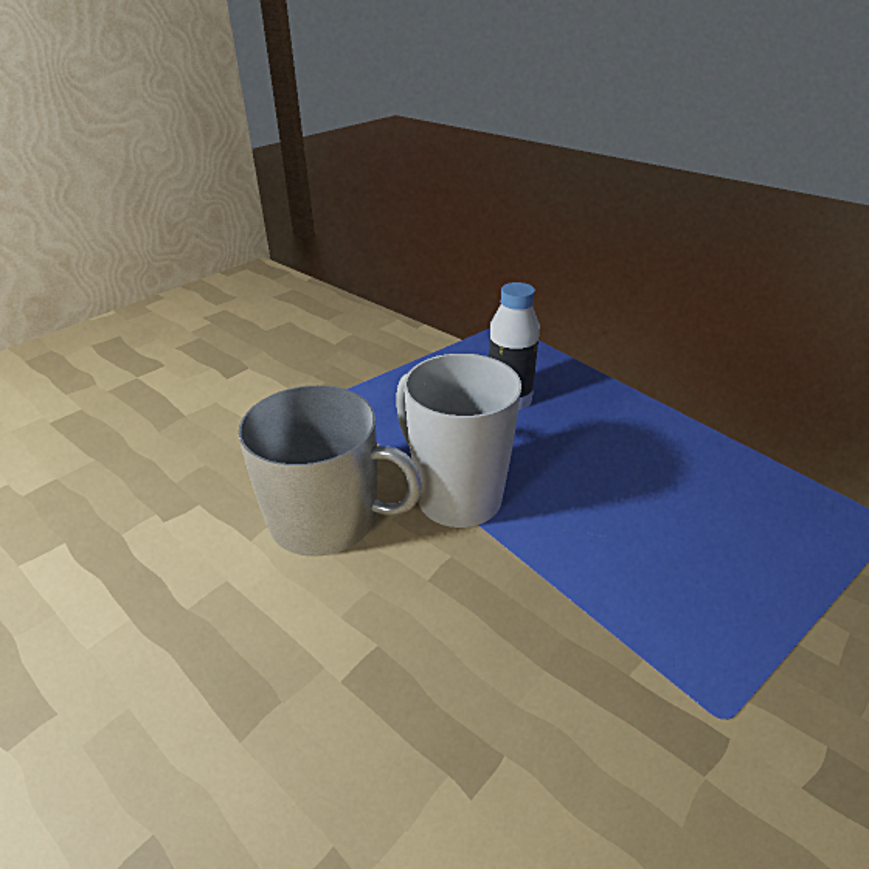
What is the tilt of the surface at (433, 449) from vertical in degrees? 3 degrees
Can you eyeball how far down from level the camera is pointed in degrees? 38 degrees
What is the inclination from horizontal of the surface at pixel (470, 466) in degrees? 86 degrees
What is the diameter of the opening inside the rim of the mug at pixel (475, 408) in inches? 3.2 in
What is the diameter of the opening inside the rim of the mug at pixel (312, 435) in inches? 3.7 in
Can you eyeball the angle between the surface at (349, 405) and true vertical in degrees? 1 degree
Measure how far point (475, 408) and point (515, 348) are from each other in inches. 3.9 in
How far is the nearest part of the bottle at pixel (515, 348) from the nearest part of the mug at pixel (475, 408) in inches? 3.7 in
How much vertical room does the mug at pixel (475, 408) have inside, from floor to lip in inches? 4.3 in
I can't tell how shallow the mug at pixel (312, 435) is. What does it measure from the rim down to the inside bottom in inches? 3.7 in
